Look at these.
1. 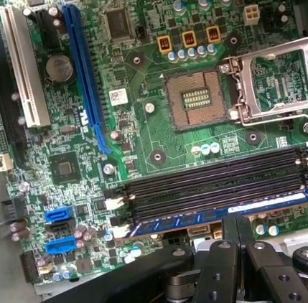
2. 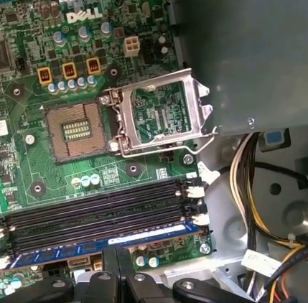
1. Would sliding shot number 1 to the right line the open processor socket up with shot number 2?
no
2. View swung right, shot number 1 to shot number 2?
yes
